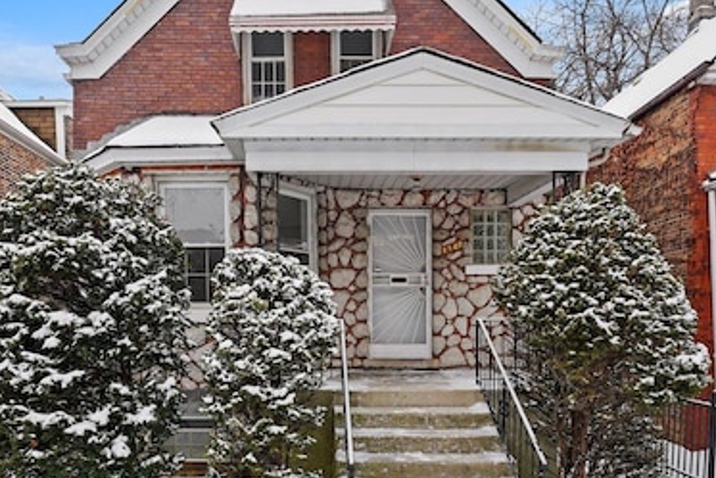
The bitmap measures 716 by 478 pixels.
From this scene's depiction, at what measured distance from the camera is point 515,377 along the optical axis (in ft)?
22.8

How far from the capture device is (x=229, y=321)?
5921 mm

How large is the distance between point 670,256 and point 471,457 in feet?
21.3

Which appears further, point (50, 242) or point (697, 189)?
point (697, 189)

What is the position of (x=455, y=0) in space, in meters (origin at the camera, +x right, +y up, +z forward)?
(1.55, 3.80, 10.41)

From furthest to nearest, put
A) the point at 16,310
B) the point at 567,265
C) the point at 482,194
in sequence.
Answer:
the point at 482,194 > the point at 567,265 > the point at 16,310

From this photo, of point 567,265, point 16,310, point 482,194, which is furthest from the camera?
point 482,194

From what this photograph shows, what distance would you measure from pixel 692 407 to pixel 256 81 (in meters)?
8.03

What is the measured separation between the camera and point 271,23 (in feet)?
31.0

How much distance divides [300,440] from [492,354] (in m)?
2.27

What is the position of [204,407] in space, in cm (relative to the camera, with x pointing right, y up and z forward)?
(-137, -150, 582)

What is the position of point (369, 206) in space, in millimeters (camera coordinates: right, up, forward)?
(162, 491, 9764)

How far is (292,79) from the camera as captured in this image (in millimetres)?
10246

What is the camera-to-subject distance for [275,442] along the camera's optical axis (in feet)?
18.8

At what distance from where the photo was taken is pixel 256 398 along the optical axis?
5.68 meters

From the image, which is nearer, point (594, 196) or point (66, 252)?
point (66, 252)

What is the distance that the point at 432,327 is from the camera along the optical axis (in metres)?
9.84

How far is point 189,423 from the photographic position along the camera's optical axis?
8.28 meters

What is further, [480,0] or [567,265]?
[480,0]

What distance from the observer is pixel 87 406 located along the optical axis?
524cm

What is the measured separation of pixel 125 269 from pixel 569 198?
4.21 metres

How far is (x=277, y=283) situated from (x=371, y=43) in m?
5.54

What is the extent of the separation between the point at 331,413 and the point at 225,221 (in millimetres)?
2981
